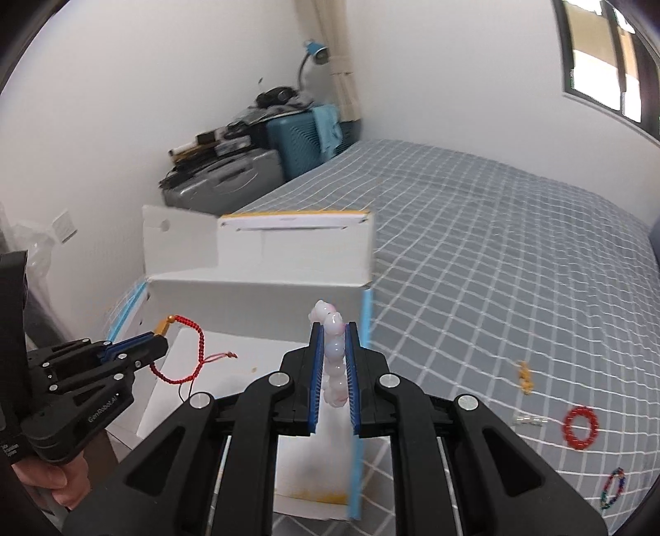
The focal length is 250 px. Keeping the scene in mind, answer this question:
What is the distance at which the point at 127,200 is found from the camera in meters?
0.680

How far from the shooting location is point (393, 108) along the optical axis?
1.019m

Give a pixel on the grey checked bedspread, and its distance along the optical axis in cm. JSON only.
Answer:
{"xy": [495, 264], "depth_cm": 48.0}

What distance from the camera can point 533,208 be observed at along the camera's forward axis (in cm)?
63.9

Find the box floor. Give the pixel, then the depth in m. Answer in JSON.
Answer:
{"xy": [231, 371], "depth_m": 0.327}

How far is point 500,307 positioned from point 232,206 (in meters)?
0.851

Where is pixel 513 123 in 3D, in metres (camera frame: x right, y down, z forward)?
(0.718, -0.590, 0.720)

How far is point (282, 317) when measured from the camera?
328 millimetres

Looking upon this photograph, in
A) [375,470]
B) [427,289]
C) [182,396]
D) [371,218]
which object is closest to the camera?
[375,470]

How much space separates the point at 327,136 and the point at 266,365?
1003 mm

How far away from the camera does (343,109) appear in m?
1.021

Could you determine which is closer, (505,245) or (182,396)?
(182,396)

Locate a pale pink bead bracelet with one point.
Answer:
(333, 351)

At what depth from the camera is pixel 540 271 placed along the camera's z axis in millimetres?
441

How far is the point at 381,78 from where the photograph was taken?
94.8cm

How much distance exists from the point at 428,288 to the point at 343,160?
79.1 centimetres

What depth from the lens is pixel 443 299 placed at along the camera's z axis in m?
0.414

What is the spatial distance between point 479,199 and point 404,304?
1.774 feet

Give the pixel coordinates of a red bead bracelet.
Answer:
(581, 426)

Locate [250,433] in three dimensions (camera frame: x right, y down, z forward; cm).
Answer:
(-2.1, 3.9, 4.8)

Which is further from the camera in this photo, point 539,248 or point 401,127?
point 401,127
